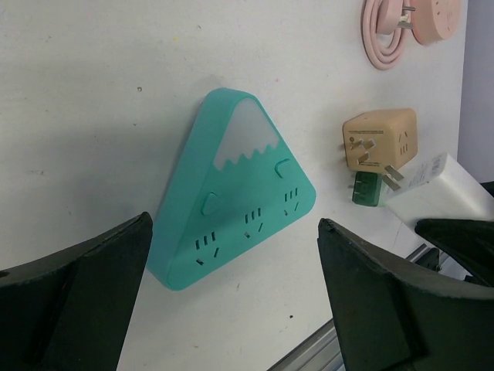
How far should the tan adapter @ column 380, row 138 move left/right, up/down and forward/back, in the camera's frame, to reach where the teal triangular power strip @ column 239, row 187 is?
Left by 5.5 inches, down by 1.9 inches, back by 4.0 inches
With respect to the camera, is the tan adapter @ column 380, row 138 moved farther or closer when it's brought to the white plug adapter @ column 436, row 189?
Closer
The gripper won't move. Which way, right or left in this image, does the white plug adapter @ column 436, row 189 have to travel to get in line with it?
Left
